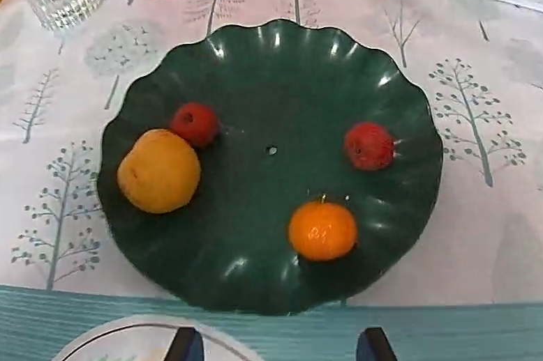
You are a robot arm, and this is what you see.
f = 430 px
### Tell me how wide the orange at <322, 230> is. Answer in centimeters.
4.0 cm

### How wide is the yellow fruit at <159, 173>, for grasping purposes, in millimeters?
49 mm

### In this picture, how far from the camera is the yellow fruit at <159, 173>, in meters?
0.250 m

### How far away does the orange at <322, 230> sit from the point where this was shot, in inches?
9.5 in

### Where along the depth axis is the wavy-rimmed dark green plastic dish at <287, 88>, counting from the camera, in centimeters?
32.3 cm

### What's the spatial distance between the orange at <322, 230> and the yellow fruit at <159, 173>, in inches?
4.1 in

